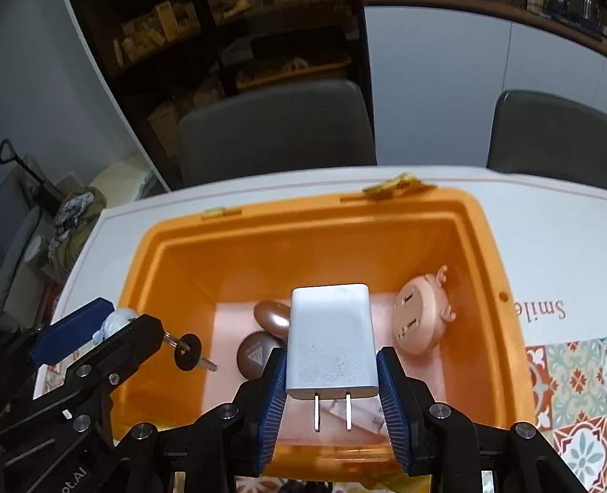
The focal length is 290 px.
Euclidean the spot at (499, 351)–the white charger located at (332, 342) (inches)	4.4
the white charger located at (332, 342) distance from lens (inches)	4.2
the spot at (290, 182) camera depth (inches)	18.9
3D dist the spot at (416, 68) to the spot at (537, 310) (inches)	26.2
straight-line distance the spot at (502, 368) to the spot at (290, 182) (inches)	16.3
range the spot at (151, 319) to the spot at (407, 314) (inches)	8.2
